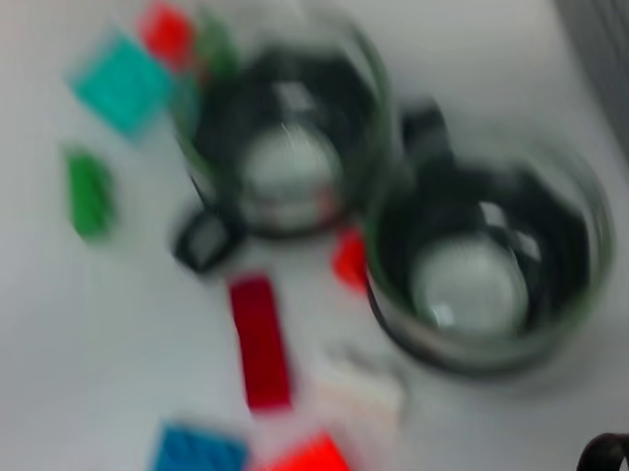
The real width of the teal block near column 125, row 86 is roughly 33 millimetres.
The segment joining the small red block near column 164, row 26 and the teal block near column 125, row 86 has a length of 34 millimetres.
